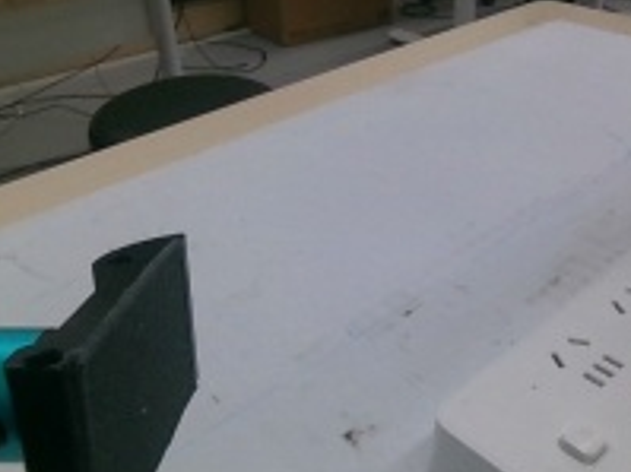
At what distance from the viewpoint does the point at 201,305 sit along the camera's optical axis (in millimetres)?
327

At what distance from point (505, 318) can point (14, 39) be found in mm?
1678

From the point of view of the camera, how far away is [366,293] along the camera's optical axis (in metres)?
0.33

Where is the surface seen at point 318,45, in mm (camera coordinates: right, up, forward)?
(17, 718, 2653)

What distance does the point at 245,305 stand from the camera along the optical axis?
1.066ft

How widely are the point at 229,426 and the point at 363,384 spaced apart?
0.06 m

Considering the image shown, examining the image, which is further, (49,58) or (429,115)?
(49,58)

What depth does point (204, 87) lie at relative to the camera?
1178mm

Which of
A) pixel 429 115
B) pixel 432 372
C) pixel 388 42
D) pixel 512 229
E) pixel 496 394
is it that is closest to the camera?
pixel 496 394

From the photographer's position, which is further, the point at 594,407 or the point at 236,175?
the point at 236,175

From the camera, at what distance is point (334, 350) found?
11.62 inches

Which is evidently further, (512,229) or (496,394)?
(512,229)

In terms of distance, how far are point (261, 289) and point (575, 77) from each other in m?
0.34

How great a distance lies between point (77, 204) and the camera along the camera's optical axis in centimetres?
41.5

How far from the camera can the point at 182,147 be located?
0.48 meters

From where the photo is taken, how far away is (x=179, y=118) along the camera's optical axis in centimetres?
108.3

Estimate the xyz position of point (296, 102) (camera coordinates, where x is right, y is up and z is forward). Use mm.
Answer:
(-14, 105, 556)

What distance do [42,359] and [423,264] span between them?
0.28 m

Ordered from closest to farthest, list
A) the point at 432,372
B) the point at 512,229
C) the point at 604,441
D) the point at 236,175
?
the point at 604,441, the point at 432,372, the point at 512,229, the point at 236,175

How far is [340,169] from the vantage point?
430 mm

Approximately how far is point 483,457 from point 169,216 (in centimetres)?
24.4

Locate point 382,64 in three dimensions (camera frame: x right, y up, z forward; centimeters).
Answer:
(6.1, 15.4, 63.0)

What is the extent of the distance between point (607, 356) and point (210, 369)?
15.8cm
